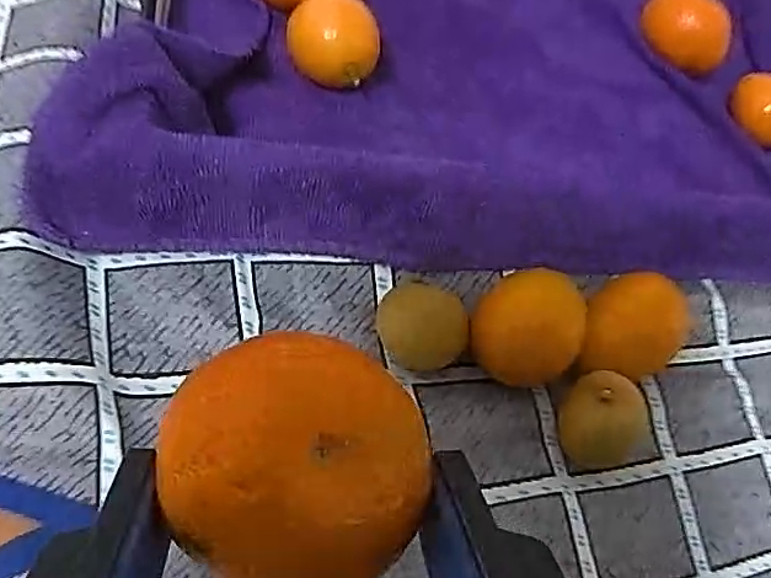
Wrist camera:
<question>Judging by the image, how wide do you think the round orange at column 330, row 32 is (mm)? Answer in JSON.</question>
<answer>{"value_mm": 33}</answer>
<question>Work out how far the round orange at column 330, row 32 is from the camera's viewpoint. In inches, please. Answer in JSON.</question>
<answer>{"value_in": 9.4}</answer>
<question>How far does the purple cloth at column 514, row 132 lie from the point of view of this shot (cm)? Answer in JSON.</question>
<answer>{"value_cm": 26.4}</answer>
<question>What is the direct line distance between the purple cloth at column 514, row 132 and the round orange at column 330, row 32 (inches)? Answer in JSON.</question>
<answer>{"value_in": 3.1}</answer>
